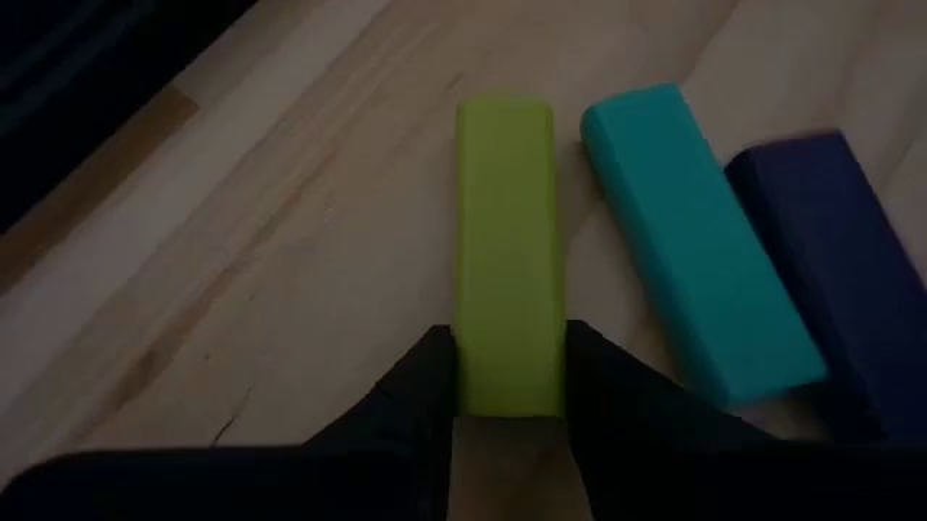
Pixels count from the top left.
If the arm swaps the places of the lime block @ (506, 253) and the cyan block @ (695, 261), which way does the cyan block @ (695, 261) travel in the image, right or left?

left

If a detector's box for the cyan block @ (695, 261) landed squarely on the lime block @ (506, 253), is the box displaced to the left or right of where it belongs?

left

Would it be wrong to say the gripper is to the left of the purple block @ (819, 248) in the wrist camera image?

no

